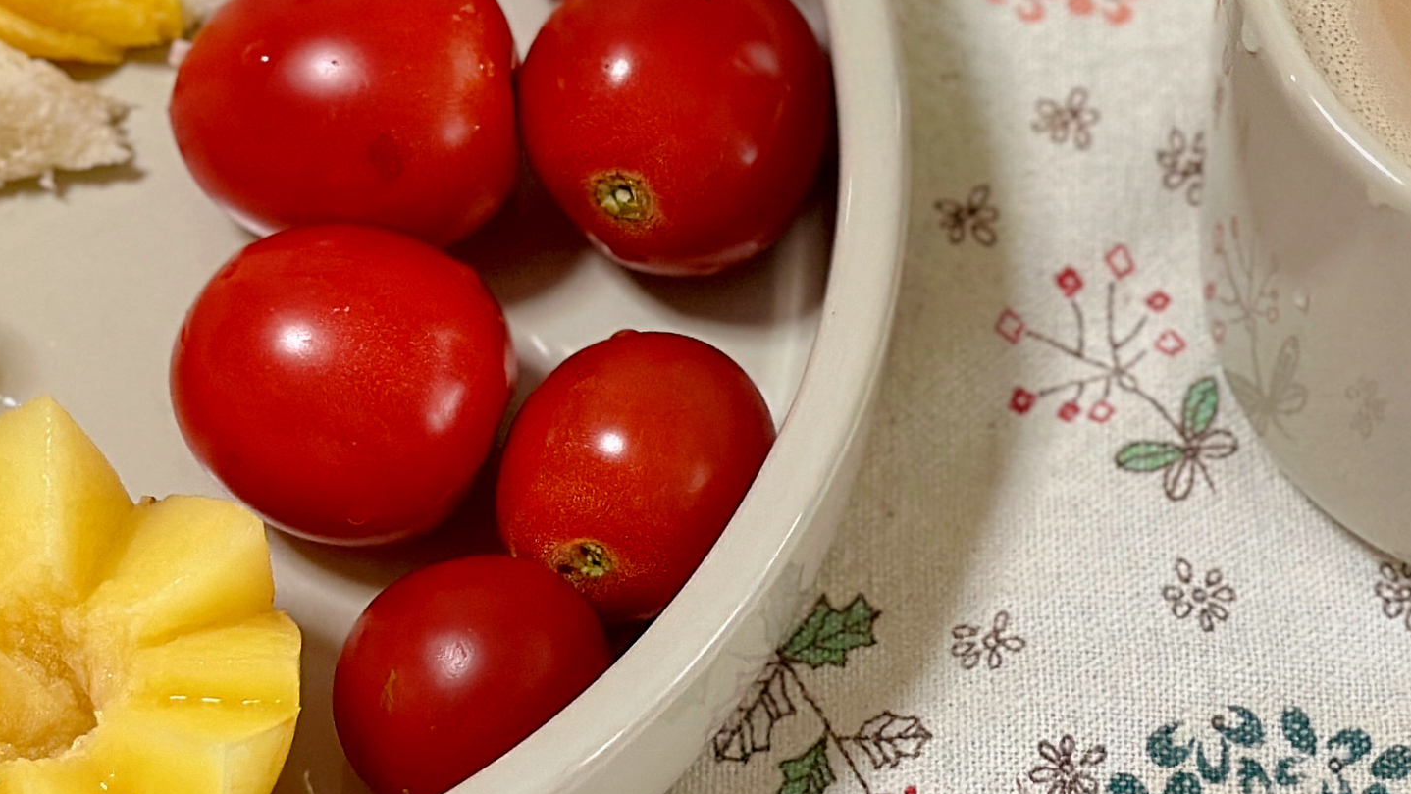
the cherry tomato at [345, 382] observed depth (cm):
36.9
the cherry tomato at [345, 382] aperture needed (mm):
32
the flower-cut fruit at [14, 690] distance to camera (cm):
35.4
